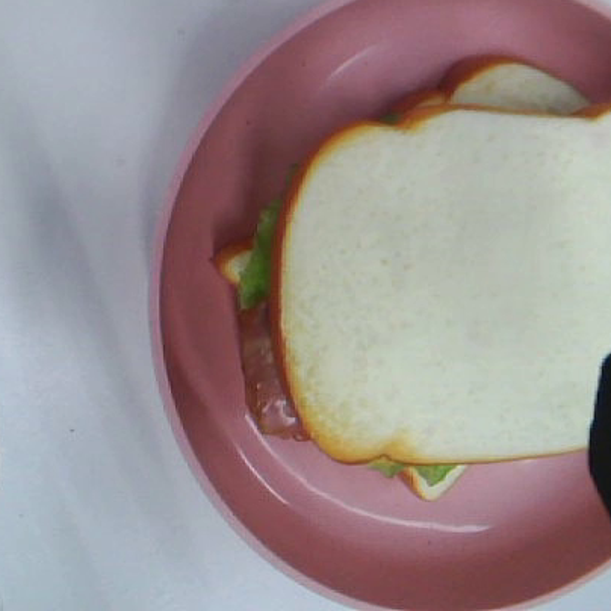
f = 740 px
### In a straight line, how far is the plate at pixel x=522, y=528 from the fingertips, in centimeters? Format: JSON
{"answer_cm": 18.9}

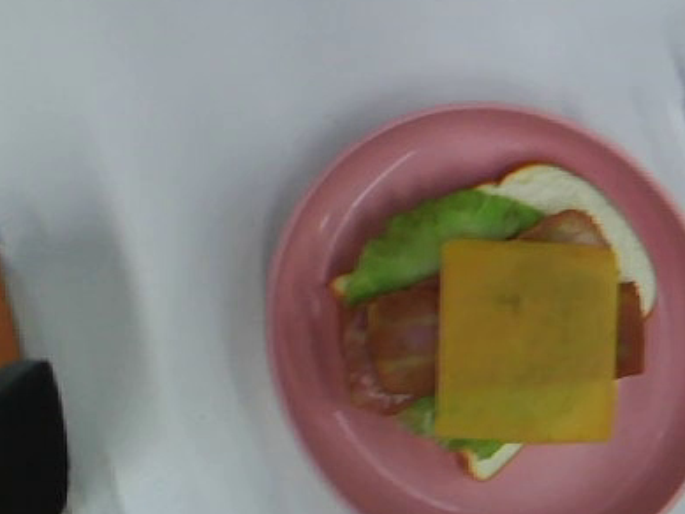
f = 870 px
### In a straight line, how far is the cheese at pixel x=530, y=307 from the fingertips, in centimeters? Format: JSON
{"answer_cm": 26.8}

